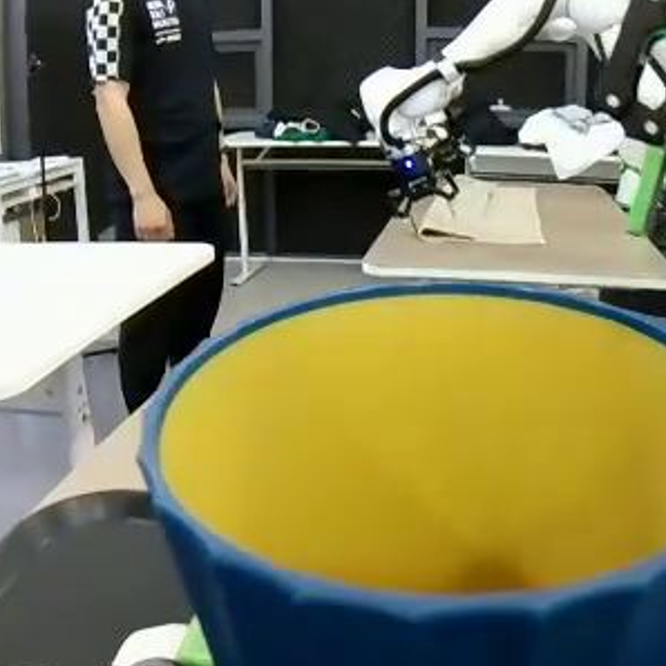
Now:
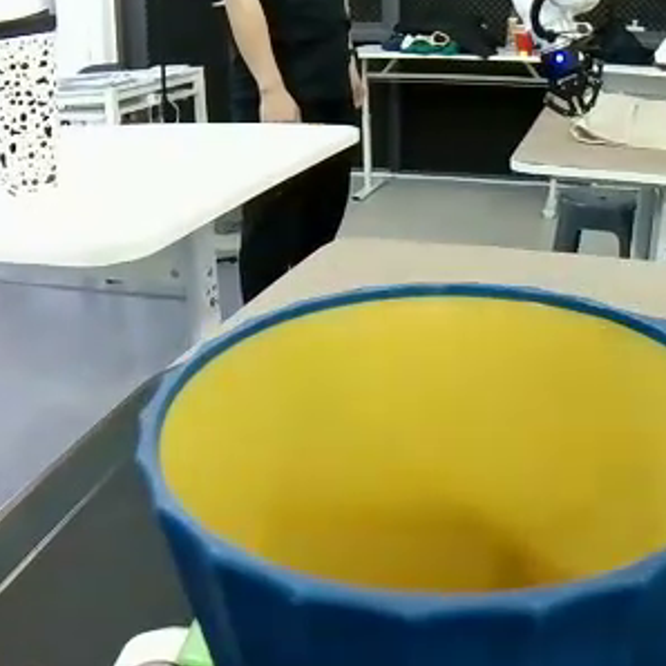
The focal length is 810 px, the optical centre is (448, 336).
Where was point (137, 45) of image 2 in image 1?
[19, 135]
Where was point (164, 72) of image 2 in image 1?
[44, 165]
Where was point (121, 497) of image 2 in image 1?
[6, 613]
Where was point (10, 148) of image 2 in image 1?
out of view
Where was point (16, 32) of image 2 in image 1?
out of view
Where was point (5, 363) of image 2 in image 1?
out of view
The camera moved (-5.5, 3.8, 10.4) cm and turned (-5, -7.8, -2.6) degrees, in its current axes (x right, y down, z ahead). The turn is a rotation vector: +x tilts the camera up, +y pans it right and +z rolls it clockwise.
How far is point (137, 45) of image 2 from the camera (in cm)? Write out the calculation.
Same point in image 1: (19, 135)
Lens distortion: too large to triangulate
Depth ≈ 461.8 cm
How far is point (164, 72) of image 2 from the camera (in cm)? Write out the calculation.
Same point in image 1: (44, 165)
Lens distortion: too large to triangulate
Depth ≈ 335.8 cm
